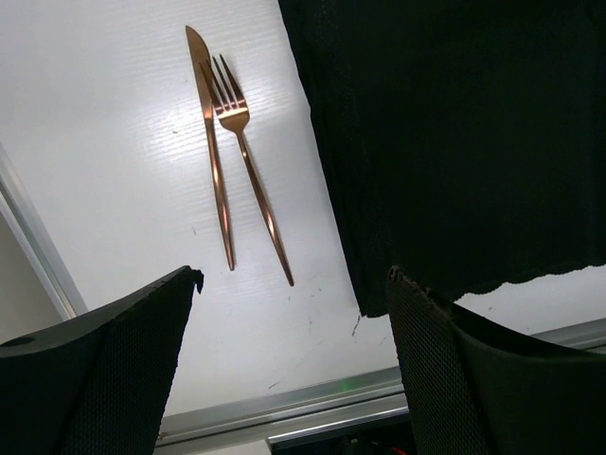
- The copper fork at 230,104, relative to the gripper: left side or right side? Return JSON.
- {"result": "left"}
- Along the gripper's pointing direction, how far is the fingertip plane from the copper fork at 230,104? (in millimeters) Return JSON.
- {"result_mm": 197}
